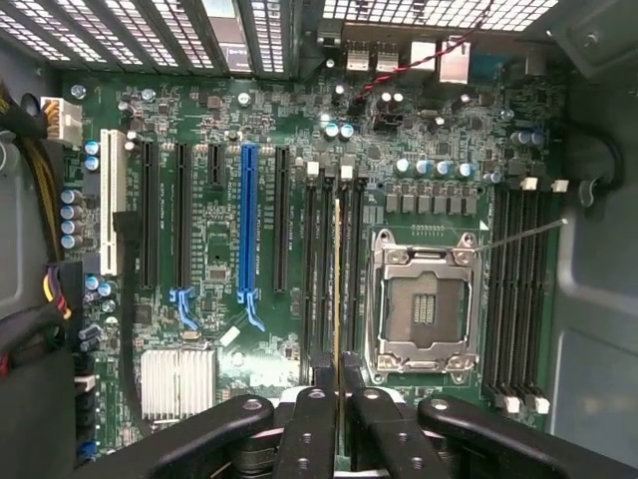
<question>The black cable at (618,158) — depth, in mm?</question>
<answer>about 218 mm</answer>
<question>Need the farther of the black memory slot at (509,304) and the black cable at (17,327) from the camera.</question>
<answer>the black memory slot</answer>
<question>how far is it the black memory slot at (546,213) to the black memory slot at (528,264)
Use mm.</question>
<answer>about 36 mm</answer>
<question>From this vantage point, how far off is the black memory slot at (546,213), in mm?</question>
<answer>about 260 mm</answer>
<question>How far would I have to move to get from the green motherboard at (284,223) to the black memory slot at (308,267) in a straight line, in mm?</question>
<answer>about 33 mm</answer>
